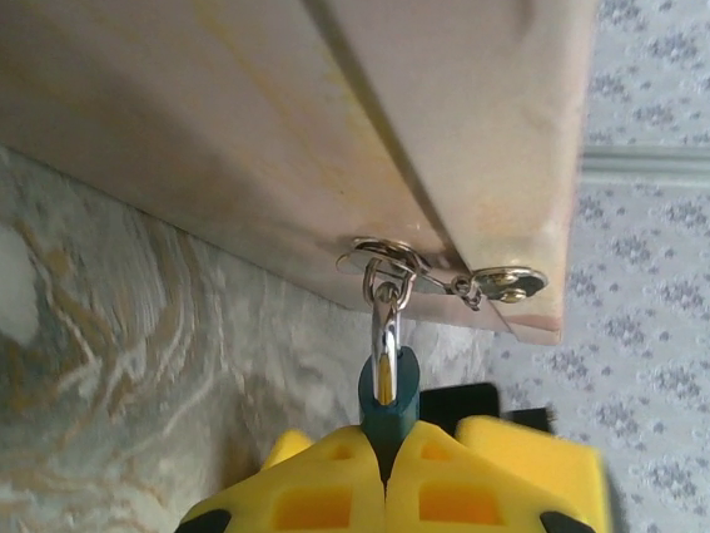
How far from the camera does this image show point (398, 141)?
53 millimetres

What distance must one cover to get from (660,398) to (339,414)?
0.551m

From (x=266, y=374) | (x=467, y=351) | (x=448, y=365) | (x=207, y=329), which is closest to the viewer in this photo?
(x=207, y=329)

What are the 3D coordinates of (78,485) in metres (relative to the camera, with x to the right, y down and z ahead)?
(-0.056, 0.044, 0.100)

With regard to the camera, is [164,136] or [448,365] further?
[448,365]

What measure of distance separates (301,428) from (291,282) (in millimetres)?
58

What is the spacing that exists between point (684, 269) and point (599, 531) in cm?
66.4

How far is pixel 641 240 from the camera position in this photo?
665 mm

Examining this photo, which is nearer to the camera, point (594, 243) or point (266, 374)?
point (266, 374)

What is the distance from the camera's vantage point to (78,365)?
9.8 cm

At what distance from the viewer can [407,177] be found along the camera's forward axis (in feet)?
0.198

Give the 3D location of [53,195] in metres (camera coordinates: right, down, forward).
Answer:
(-0.054, -0.013, 0.090)

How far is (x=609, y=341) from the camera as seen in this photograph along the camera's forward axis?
635 mm

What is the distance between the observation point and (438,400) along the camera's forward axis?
218 millimetres

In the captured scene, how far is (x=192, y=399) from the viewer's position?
0.128 metres

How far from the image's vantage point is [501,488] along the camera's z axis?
67 millimetres

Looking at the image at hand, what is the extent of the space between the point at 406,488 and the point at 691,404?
2.184ft

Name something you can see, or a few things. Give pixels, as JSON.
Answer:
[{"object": "small metal ring", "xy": [390, 260]}]
